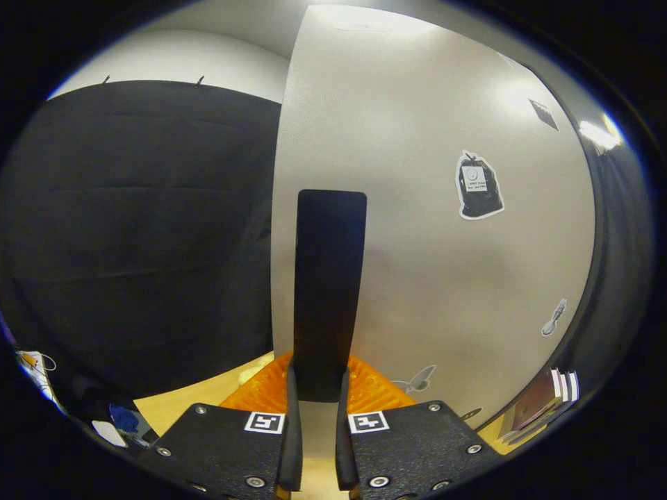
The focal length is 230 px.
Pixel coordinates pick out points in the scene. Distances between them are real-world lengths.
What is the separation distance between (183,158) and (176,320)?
2.604ft

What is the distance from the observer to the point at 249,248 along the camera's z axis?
1032 mm

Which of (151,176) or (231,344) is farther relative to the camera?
(231,344)

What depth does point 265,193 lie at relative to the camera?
107.9 cm

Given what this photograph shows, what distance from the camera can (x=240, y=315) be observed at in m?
1.002

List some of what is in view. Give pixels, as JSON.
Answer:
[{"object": "cabinet door", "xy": [426, 264]}, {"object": "small dark diamond", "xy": [542, 114]}, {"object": "tan counter", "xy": [197, 399]}]

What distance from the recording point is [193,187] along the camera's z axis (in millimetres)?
802

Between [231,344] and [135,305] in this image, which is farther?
[231,344]

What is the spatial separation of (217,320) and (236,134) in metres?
1.041

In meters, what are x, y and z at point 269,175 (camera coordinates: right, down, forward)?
(-0.322, -0.445, 1.088)

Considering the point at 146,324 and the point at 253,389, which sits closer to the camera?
the point at 253,389

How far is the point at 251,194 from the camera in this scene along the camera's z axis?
1025 millimetres

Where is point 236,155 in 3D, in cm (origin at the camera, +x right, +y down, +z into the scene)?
(-45.8, -52.7, 94.2)

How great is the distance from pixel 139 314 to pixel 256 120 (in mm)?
1211

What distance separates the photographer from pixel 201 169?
0.817 metres

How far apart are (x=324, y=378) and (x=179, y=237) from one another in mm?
926

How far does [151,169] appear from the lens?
0.630 meters

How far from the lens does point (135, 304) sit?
0.610 metres
